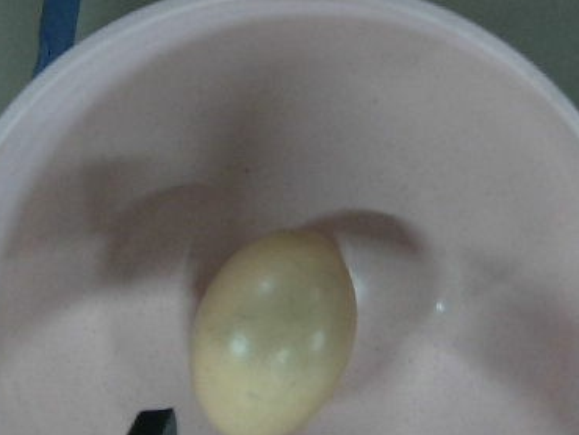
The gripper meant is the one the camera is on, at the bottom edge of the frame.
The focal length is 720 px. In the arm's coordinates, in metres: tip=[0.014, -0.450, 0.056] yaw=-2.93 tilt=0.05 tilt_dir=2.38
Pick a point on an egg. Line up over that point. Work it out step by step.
Egg: pixel (274, 332)
Where the gripper would land: (374, 331)
Gap right in the image ≈ -0.027 m
Gap up in the image ≈ 0.012 m
Image right, in the arm's axes = (cos(yaw), sin(yaw)) = (cos(-2.93), sin(-2.93)) = (-0.978, -0.210)
Image up, in the arm's axes = (-sin(yaw), cos(yaw)) = (0.210, -0.978)
Move = gap right × image right + gap up × image up = -0.027 × (-0.978, -0.210) + 0.012 × (0.210, -0.978) = (0.029, -0.006) m
New position = tip + move = (0.014, -0.450) + (0.029, -0.006) = (0.043, -0.456) m
Length of the move = √(0.029² + (-0.006)²) = 0.030 m
Already lined up (within 0.02 m)? 0.030 ≥ 0.02, so no
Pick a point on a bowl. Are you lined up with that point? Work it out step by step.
Bowl: pixel (490, 179)
Where the gripper would land: (374, 331)
Gap right in the image ≈ 0.031 m
Gap up in the image ≈ 0.048 m
Image right, in the arm's axes = (cos(yaw), sin(yaw)) = (cos(-2.93), sin(-2.93)) = (-0.978, -0.210)
Image up, in the arm's axes = (-sin(yaw), cos(yaw)) = (0.210, -0.978)
Move = gap right × image right + gap up × image up = 0.031 × (-0.978, -0.210) + 0.048 × (0.210, -0.978) = (-0.020, -0.053) m
New position = tip + move = (0.014, -0.450) + (-0.020, -0.053) = (-0.006, -0.503) m
Length of the move = √((-0.020)² + (-0.053)²) = 0.057 m
Lined up (within 0.02 m)? 0.057 ≥ 0.02, so no
